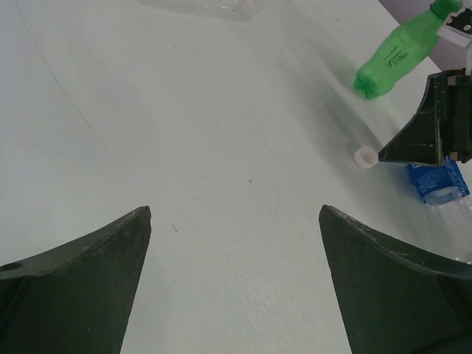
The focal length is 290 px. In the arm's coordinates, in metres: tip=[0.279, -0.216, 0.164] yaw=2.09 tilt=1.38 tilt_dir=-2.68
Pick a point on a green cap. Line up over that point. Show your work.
Green cap: pixel (441, 11)
Spot straight below the gripper: (191, 268)
Gap right in the image ~ 0.266 m
Gap up in the image ~ 0.295 m
Image right, in the arm's axes = (cos(yaw), sin(yaw)) = (cos(2.09), sin(2.09)) = (-0.496, 0.868)
Image up, in the arm's axes = (-sin(yaw), cos(yaw)) = (-0.868, -0.496)
Move = gap right * image right + gap up * image up = 0.266 * (-0.496, 0.868) + 0.295 * (-0.868, -0.496) = (-0.388, 0.085) m
New position = tip + move = (0.279, -0.216) + (-0.388, 0.085) = (-0.109, -0.131) m
Distance to move = sqrt((-0.388)**2 + 0.085**2) = 0.397 m
Lined up before the move (within 0.02 m)? 0.397 >= 0.02, so no
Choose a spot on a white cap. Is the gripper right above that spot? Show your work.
White cap: pixel (366, 158)
Spot straight below the gripper: (191, 268)
Gap right in the image ~ 0.236 m
Gap up in the image ~ 0.162 m
Image right, in the arm's axes = (cos(yaw), sin(yaw)) = (cos(2.09), sin(2.09)) = (-0.496, 0.868)
Image up, in the arm's axes = (-sin(yaw), cos(yaw)) = (-0.868, -0.496)
Move = gap right * image right + gap up * image up = 0.236 * (-0.496, 0.868) + 0.162 * (-0.868, -0.496) = (-0.258, 0.124) m
New position = tip + move = (0.279, -0.216) + (-0.258, 0.124) = (0.021, -0.092) m
Distance to move = sqrt((-0.258)**2 + 0.124**2) = 0.286 m
Lined up (within 0.02 m)? 0.286 >= 0.02, so no
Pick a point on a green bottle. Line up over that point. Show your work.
Green bottle: pixel (414, 40)
Spot straight below the gripper: (191, 268)
Gap right in the image ~ 0.260 m
Gap up in the image ~ 0.288 m
Image right, in the arm's axes = (cos(yaw), sin(yaw)) = (cos(2.09), sin(2.09)) = (-0.496, 0.868)
Image up, in the arm's axes = (-sin(yaw), cos(yaw)) = (-0.868, -0.496)
Move = gap right * image right + gap up * image up = 0.260 * (-0.496, 0.868) + 0.288 * (-0.868, -0.496) = (-0.379, 0.083) m
New position = tip + move = (0.279, -0.216) + (-0.379, 0.083) = (-0.100, -0.133) m
Distance to move = sqrt((-0.379)**2 + 0.083**2) = 0.388 m
Lined up before the move (within 0.02 m)? 0.388 >= 0.02, so no
